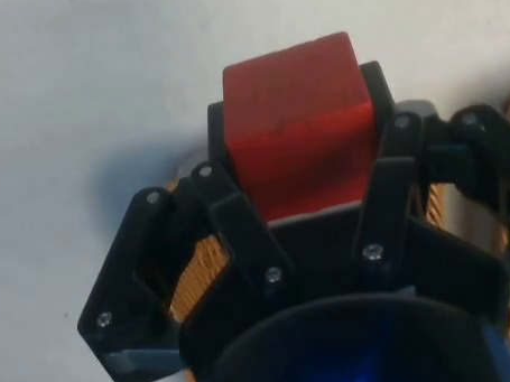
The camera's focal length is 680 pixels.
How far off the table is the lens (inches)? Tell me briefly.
It's 15.0 inches up.
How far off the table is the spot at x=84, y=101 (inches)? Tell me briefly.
It's 0.0 inches up.
